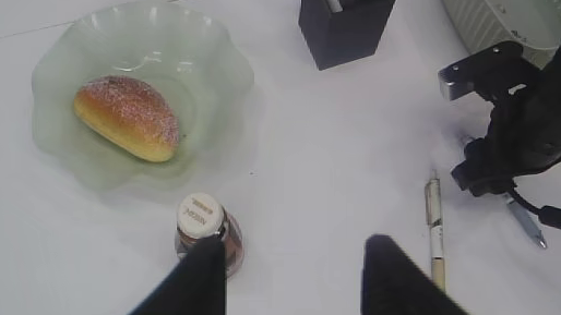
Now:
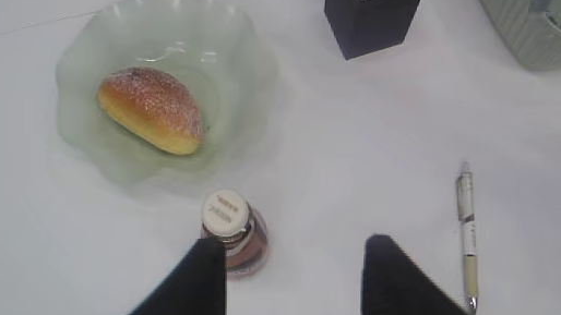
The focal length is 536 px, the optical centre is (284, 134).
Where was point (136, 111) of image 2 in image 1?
[113, 119]
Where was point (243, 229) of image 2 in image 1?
[217, 232]
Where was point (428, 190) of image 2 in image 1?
[398, 196]
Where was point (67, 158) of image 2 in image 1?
[42, 166]
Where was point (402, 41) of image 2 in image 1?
[373, 53]
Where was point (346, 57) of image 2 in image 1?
[319, 67]
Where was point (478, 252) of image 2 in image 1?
[445, 255]
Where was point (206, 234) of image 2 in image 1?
[181, 237]
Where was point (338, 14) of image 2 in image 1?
[312, 26]
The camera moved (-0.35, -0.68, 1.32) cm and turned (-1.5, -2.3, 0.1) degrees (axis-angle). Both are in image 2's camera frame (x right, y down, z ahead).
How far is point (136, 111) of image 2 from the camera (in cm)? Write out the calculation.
Match in image 1: (113, 119)
Lens distortion: small
Without the rotation = (113, 119) rotated by (1.5, 2.3, -0.1) degrees = (136, 105)
Parallax in y = 105 − 111 = -6 px, too small to triangulate
Depth ≈ 51.2 cm
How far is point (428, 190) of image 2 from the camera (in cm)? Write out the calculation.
Match in image 1: (398, 196)
Lens distortion: small
Without the rotation = (398, 196) rotated by (1.5, 2.3, -0.1) degrees = (420, 182)
Parallax in x = 420 − 428 = -8 px, too small to triangulate
Depth ≈ 54.7 cm
